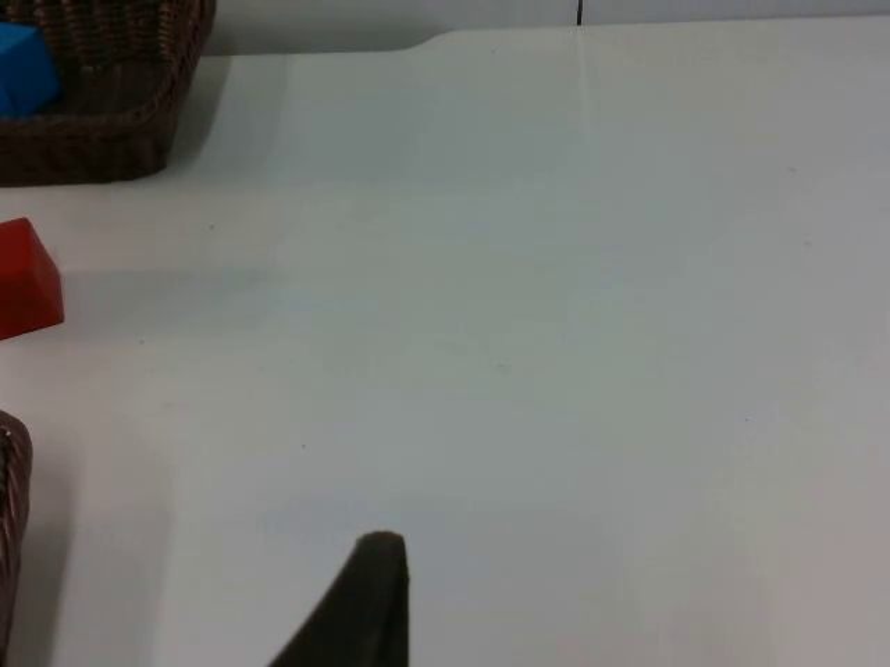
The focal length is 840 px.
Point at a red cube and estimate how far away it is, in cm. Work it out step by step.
Position in the image: (32, 306)
Edge pixels: (31, 224), (31, 331)
Size in pixels = 331 - 224 = 107 px
True size: about 6.6 cm
Depth = focal length * true size / size in pixels = 840 * 6.6 / 107 = 51.8 cm
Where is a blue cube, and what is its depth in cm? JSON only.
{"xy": [29, 79], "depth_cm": 63.6}
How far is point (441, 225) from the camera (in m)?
0.576
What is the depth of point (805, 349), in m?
0.492
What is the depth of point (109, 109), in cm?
65.8
